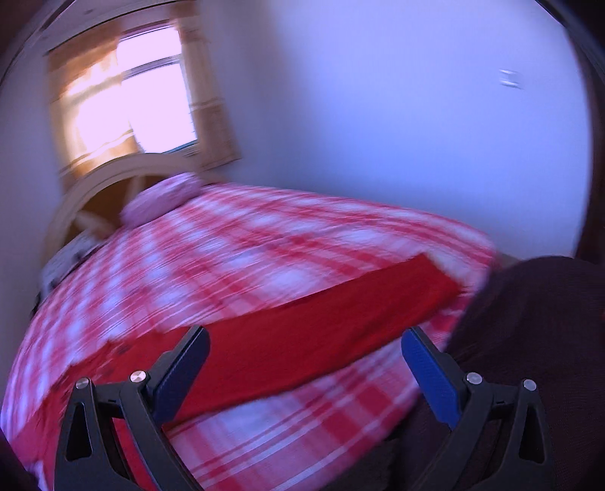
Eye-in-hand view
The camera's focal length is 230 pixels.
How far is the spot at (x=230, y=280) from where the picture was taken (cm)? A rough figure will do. Roughly 42 cm.
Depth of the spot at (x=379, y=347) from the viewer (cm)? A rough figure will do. Roughly 24 cm.
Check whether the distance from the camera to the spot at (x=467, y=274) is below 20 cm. No.
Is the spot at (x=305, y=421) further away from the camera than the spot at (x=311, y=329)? No.
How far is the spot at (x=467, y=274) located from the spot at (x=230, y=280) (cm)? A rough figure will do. Roughly 42 cm.
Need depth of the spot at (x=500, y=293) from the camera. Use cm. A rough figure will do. Roughly 26 cm.
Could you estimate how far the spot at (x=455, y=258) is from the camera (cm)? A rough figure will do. Roughly 34 cm.
